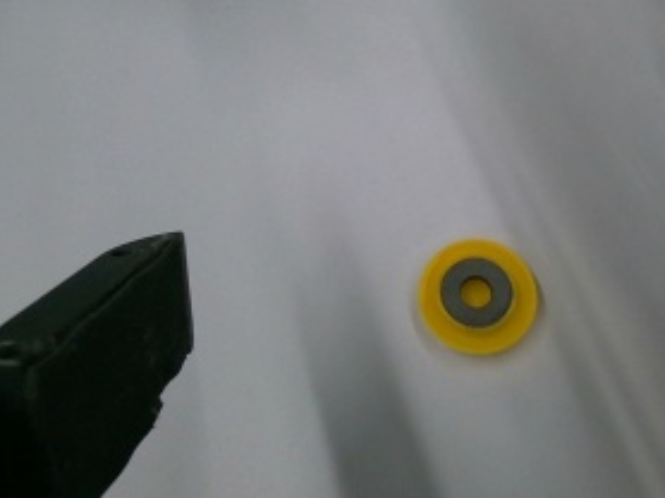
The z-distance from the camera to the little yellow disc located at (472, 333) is 12.8 cm.
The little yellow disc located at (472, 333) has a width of 2.9 cm.
